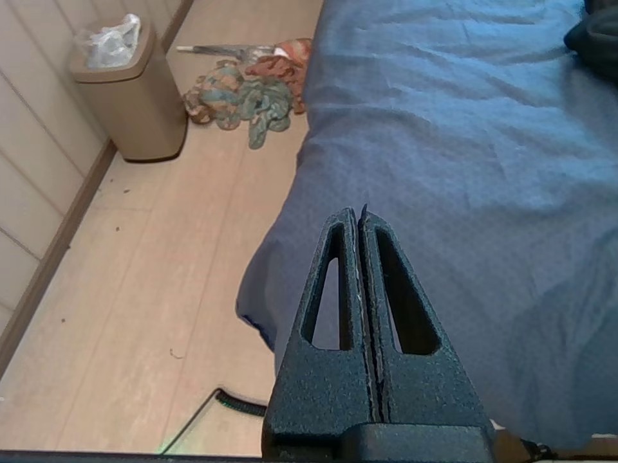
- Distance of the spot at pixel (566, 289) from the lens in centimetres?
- about 30.6 centimetres
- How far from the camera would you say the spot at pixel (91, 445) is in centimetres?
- about 90.1 centimetres
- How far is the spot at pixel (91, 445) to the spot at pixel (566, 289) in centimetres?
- about 98.5 centimetres
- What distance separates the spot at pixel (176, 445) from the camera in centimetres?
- about 88.4 centimetres
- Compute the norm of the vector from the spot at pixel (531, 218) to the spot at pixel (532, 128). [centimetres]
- about 7.6 centimetres
